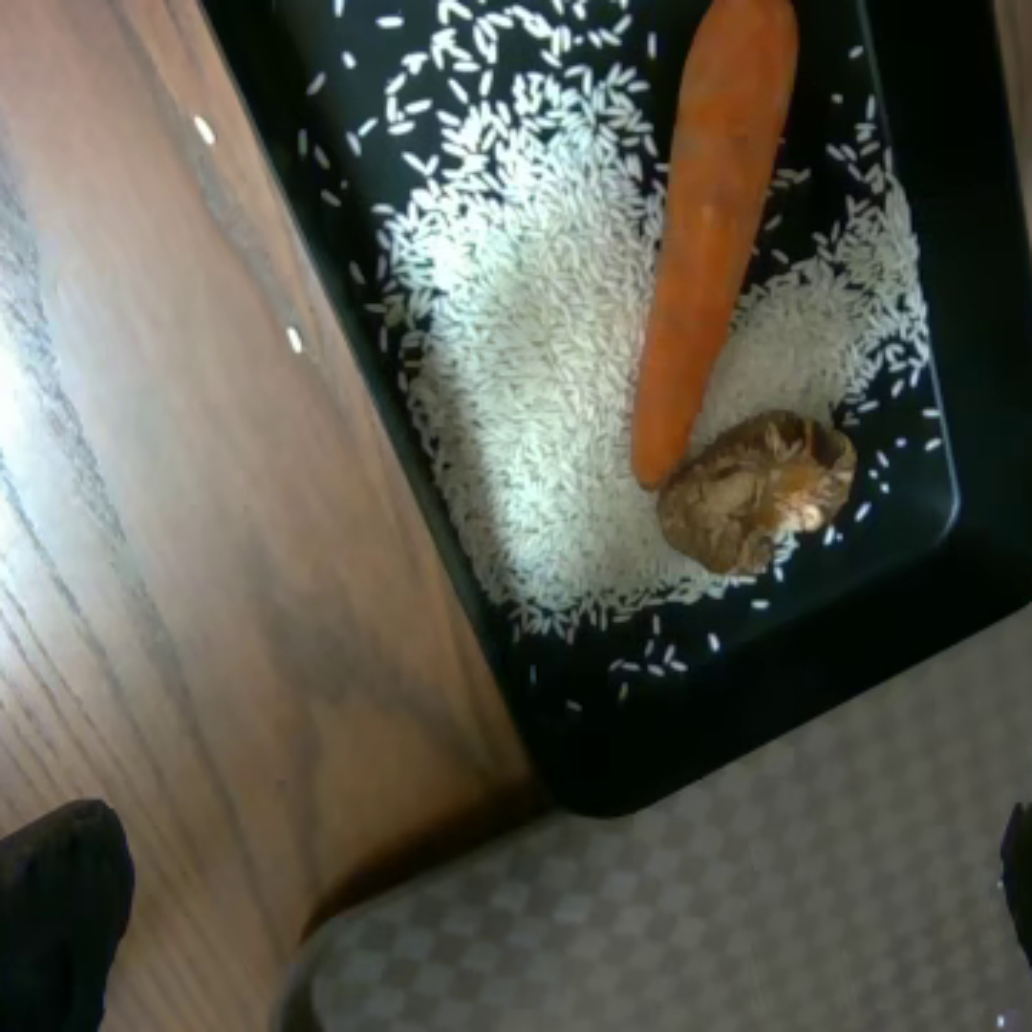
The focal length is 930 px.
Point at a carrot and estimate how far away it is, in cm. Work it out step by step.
Position in the image: (746, 44)
Endpoints: (665, 233), (749, 252)
Apparent size = √((749 - 665)² + (252 - 233)²) = 86 px
True size ≈ 2.3 cm
Depth = focal length × true size / apparent size = 930 × 2.3 / 86 = 24.9 cm
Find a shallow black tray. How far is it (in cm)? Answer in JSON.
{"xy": [950, 560], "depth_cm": 32.9}
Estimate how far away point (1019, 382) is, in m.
0.289
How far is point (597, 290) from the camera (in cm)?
26.6
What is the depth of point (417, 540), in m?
0.275
